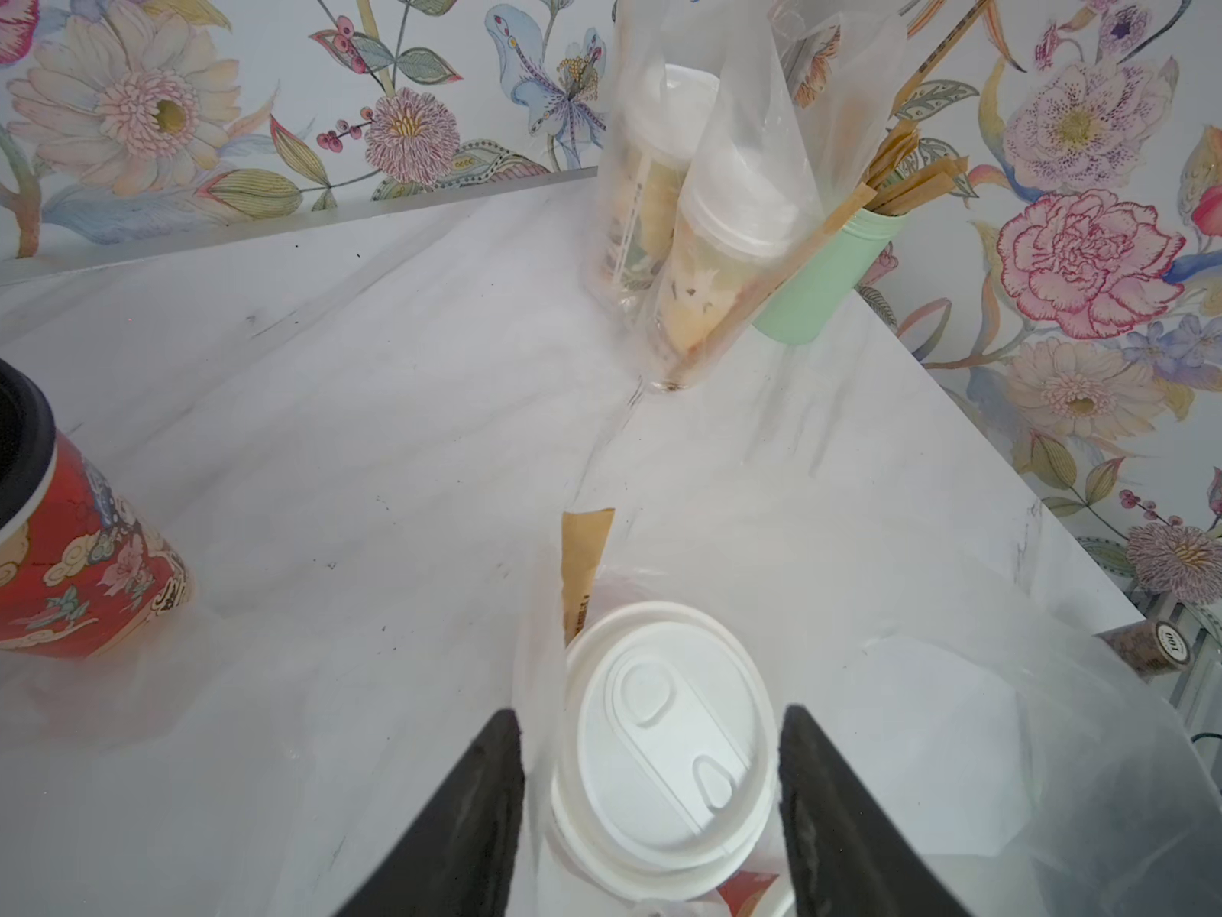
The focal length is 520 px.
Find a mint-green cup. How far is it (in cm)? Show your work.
Location: (800, 307)
Endpoints: (776, 339), (875, 213)
Size in the image = √((875 - 776)² + (339 - 213)²) = 160 px
Actual size ≈ 14.6 cm
Depth = focal length · actual size / size in the image = 520 · 14.6 / 160 = 47.5 cm
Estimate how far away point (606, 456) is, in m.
0.43
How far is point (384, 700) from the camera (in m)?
0.31
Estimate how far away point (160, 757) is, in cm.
26.6
